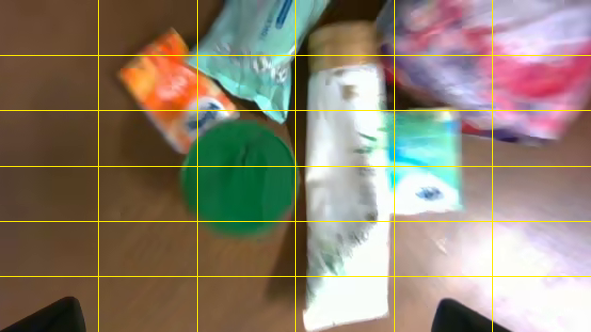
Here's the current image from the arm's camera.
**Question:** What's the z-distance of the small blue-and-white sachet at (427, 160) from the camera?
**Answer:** About 255 mm

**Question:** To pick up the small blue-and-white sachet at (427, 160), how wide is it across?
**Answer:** About 56 mm

